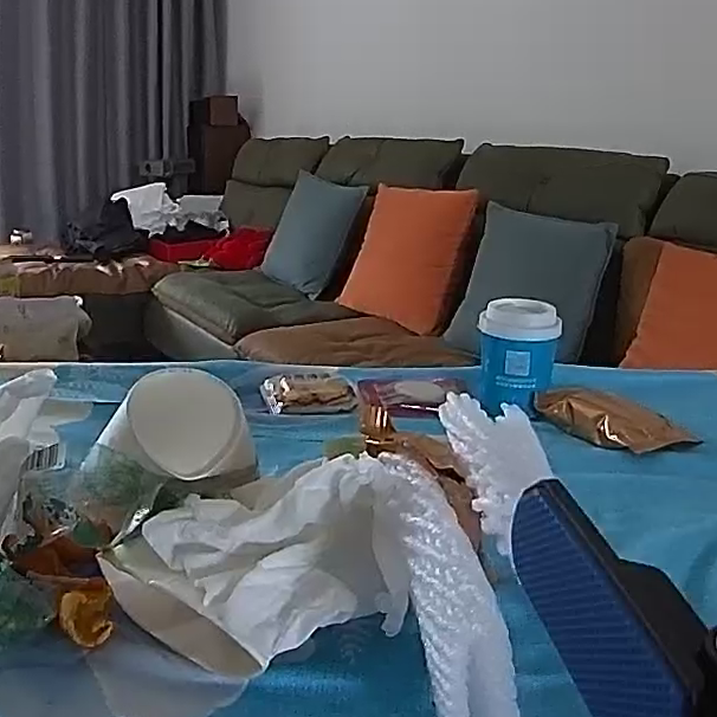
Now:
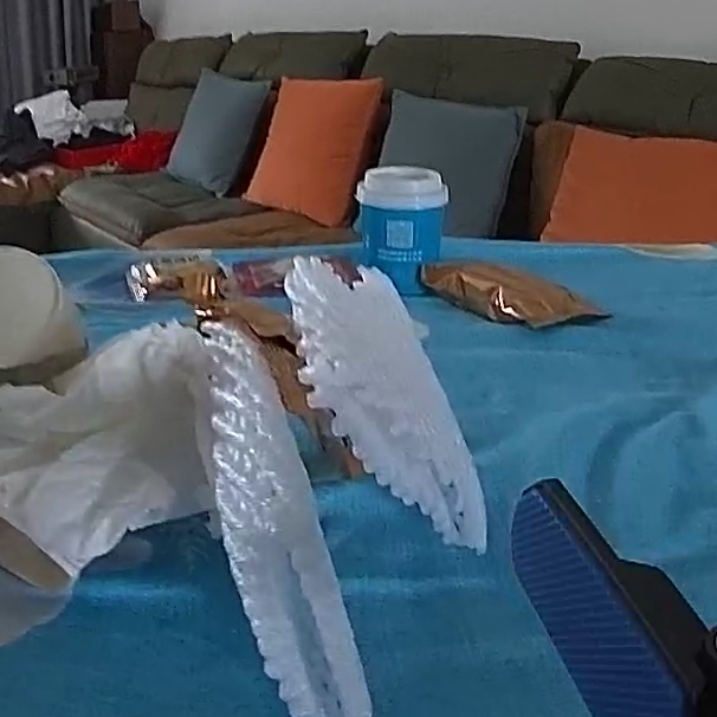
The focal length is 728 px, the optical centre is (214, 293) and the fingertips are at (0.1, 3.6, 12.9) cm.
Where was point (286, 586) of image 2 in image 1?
[467, 677]
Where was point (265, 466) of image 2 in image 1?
[466, 581]
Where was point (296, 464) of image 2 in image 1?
[483, 579]
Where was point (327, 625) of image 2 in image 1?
[500, 709]
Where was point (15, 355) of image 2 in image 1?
[201, 469]
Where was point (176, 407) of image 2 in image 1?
[358, 525]
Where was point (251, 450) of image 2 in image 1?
[453, 567]
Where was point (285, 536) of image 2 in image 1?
[477, 638]
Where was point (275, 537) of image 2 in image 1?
[472, 638]
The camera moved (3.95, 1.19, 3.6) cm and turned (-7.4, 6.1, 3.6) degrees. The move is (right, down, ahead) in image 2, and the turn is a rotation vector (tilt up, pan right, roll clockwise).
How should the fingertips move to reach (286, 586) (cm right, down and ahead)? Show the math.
In image 1: (467, 677)
Lens distortion: too large to triangulate
Estimated depth ≈ 14.7 cm
Right of the camera ≈ 1.5 cm
Down from the camera ≈ 6.3 cm
From the fingertips = (right, down, depth) - fingertips = (1.5, 6.3, 14.7) - (0.1, 3.6, 12.9) = (1.4, 2.7, 1.8) cm
Between the fingers? no
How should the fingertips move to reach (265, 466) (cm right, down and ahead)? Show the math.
In image 1: (466, 581)
Lens distortion: too large to triangulate
Estimated depth ≈ 16.0 cm
Right of the camera = (x - centre x) · depth / focal length = (265 - 214) · 16.0 / 728 = 1.1 cm
Down from the camera = (y - centre y) · depth / focal length = (466 - 293) · 16.0 / 728 = 3.8 cm
From the fingertips = (right, down, depth) - fingertips = (1.1, 3.8, 16.0) - (0.1, 3.6, 12.9) = (1.0, 0.2, 3.1) cm
Between the fingers? no
